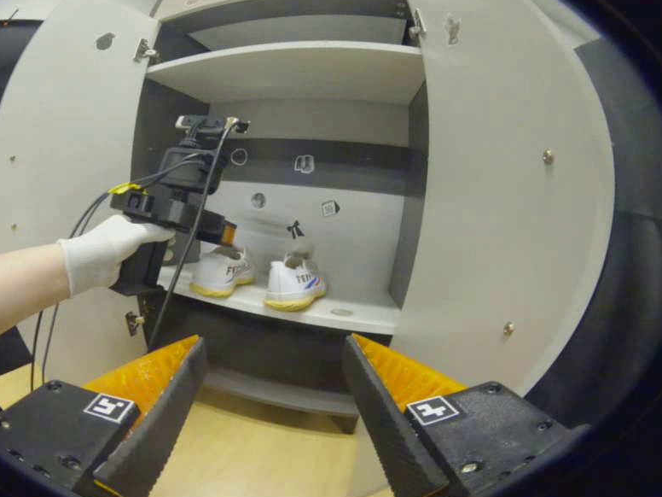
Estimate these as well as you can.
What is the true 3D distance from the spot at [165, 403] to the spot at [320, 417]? ~55.8 cm
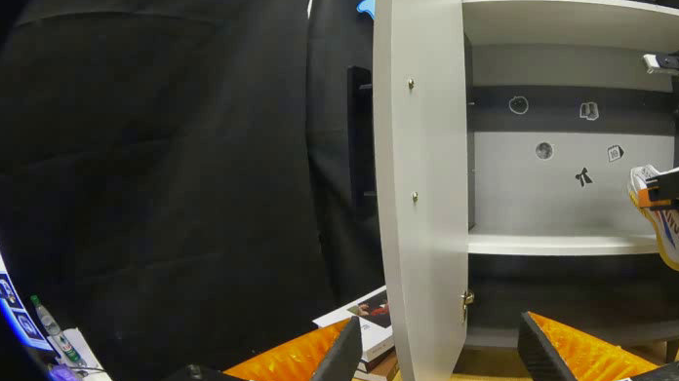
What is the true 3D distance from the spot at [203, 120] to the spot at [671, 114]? ~117.4 cm
